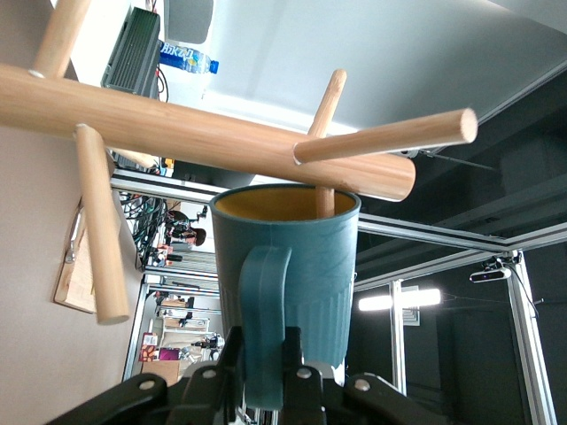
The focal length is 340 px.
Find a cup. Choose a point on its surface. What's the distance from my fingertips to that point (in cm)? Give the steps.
Where the fingertips would meet: pixel (264, 346), depth ≈ 16.4 cm
Cup: pixel (286, 260), depth ≈ 13.5 cm
Ahead = object depth - fingertip depth = 13.5 - 16.4 = -2.9 cm
Right of the fingertips ≈ 1.0 cm
Down from the fingertips ≈ -4.5 cm
Total distance = sqrt(ahead^2 + right^2 + down^2) = sqrt((-2.9)^2 + 1.0^2 + (-4.5)^2) = 5.4 cm
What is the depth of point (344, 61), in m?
2.54
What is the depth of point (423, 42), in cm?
237.5
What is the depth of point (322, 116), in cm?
19.7
